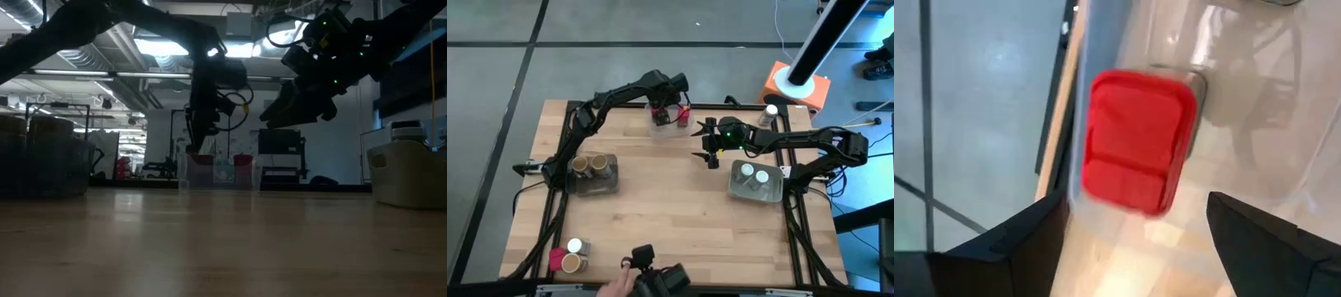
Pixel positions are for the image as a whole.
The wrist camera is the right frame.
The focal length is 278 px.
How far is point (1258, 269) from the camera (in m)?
0.07
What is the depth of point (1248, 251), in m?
0.08
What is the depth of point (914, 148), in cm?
161.9
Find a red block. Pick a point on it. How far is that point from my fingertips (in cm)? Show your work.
Where the fingertips would meet: pixel (1130, 204), depth: about 11.0 cm
Red block: pixel (1138, 141), depth: about 11.6 cm
Forward = object depth - fingertip depth = 11.6 - 11.0 = 0.6 cm
Right of the fingertips: about 0.4 cm
Down from the fingertips: about -2.5 cm
Total distance = sqrt(forward^2 + right^2 + down^2) = sqrt(0.6^2 + 0.4^2 + (-2.5)^2) = 2.6 cm
